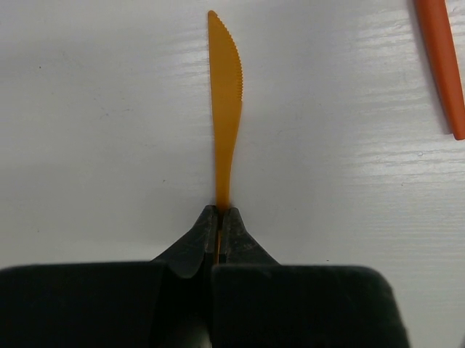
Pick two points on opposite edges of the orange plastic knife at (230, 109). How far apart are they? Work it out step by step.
True size ≈ 1.3 cm
Opposite edges: (212, 110), (241, 109)
Size in pixels = sqrt((241 - 212)^2 + (110 - 109)^2) = 29 px
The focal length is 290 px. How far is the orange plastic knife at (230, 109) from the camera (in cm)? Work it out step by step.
Depth = focal length * true size / size in pixels = 290 * 1.3 / 29 = 13.0 cm
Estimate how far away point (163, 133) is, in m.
0.14
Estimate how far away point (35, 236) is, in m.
0.17
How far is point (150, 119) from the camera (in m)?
0.14
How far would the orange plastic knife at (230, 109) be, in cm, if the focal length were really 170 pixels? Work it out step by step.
Depth = focal length * true size / size in pixels = 170 * 1.3 / 29 = 7.6 cm
